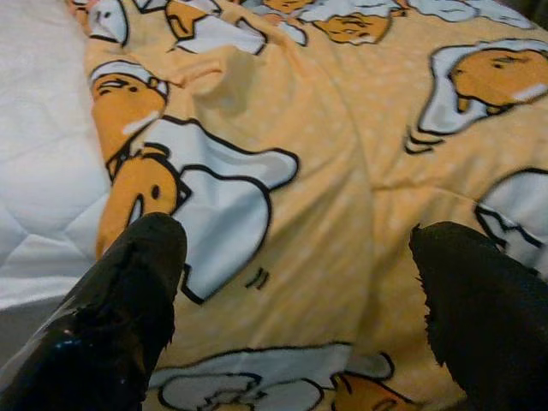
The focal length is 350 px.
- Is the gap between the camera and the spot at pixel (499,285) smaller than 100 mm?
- yep
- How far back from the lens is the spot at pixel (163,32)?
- 493 mm
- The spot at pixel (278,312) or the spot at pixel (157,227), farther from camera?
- the spot at pixel (278,312)
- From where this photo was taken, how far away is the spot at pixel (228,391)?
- 391 mm
